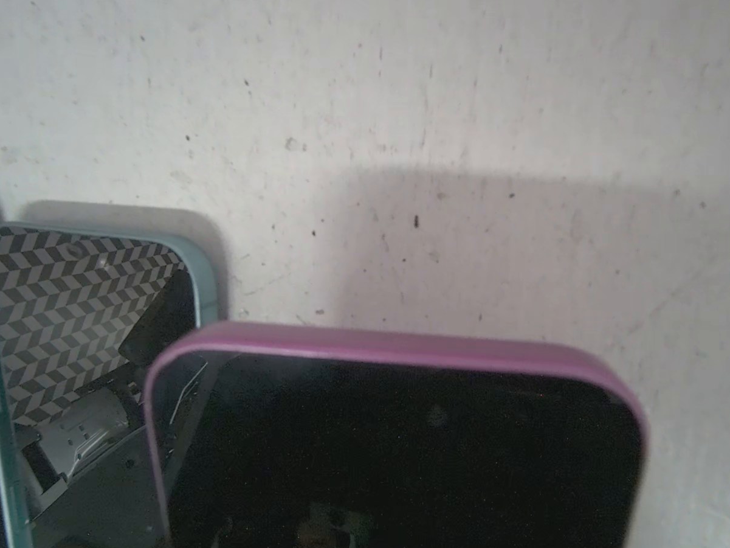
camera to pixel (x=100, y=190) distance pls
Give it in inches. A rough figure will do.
around 4in
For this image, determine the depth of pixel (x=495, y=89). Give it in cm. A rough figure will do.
around 8cm
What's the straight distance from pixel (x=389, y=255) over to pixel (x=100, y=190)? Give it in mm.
around 82mm
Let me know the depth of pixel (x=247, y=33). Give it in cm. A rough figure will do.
around 10cm
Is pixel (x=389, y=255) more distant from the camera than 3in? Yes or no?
yes
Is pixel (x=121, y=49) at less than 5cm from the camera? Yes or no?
no
